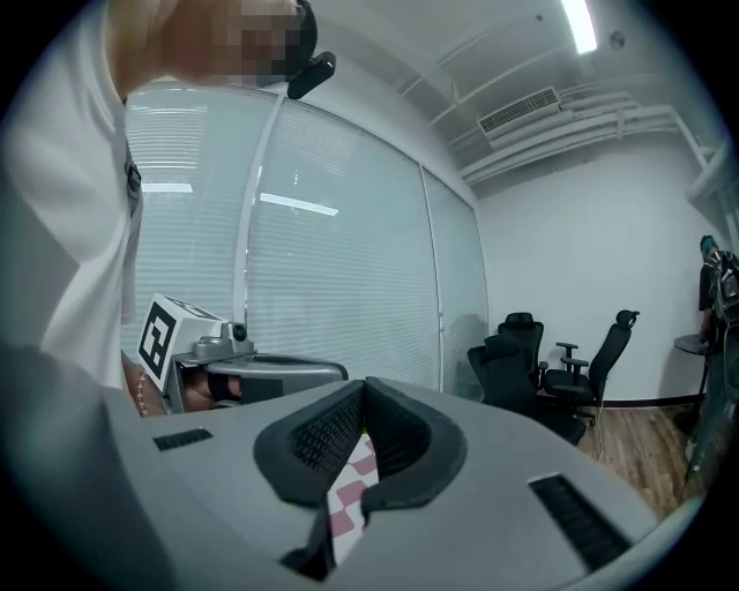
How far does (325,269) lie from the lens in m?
0.67

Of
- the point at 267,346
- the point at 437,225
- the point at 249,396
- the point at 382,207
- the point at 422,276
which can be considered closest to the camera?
the point at 249,396

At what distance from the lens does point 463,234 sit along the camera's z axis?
1.53 meters

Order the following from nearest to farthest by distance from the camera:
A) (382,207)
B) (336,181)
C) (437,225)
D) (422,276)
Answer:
(336,181) < (382,207) < (422,276) < (437,225)

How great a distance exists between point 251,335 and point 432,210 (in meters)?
1.35

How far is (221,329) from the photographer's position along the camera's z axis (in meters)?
0.14

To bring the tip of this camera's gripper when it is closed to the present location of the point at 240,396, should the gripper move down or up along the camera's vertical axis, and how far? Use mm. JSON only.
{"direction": "down", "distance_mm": 22}

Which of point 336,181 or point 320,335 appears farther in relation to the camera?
point 336,181

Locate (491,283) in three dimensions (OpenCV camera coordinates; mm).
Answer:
(1461, -95, 1850)

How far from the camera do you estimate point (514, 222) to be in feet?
5.36

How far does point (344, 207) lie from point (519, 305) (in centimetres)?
208.3

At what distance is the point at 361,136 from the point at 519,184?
79.41 inches

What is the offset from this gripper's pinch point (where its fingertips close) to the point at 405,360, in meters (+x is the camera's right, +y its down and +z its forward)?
(0.200, 0.322, 0.783)

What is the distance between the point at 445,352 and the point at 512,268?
1.43 meters

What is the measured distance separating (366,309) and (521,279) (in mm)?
1928

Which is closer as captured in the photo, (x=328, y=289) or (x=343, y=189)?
(x=328, y=289)

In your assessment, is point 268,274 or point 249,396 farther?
point 268,274

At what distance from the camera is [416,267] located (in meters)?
1.01

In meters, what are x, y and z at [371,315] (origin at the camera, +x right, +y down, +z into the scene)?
(0.005, 0.111, 0.782)

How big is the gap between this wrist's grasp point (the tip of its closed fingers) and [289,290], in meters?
0.55

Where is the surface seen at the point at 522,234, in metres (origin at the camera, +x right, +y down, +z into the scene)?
(1.755, -0.650, 1.571)

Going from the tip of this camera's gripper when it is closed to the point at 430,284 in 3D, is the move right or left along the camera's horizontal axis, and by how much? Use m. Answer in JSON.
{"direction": "right", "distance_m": 0.392}

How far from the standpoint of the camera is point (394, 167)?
1011 mm

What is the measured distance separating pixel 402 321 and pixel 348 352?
345 mm

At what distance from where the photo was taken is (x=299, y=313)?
59.4cm

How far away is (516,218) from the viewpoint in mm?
1608

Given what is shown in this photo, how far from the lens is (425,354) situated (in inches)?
39.23
